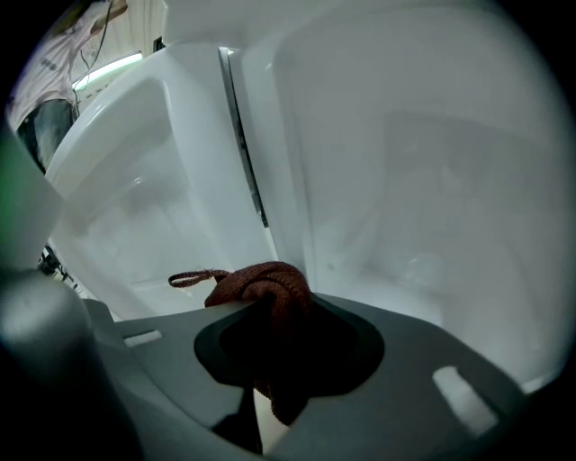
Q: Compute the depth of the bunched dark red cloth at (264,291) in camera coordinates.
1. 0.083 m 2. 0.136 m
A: 1
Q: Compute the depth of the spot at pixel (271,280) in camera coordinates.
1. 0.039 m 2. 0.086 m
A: 2
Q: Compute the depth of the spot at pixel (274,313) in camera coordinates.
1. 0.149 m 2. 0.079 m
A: 2
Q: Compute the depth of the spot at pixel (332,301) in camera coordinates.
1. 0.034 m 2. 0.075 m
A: 2
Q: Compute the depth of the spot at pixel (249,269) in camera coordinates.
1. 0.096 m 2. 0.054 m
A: 1
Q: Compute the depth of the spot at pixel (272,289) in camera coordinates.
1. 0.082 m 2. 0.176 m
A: 1
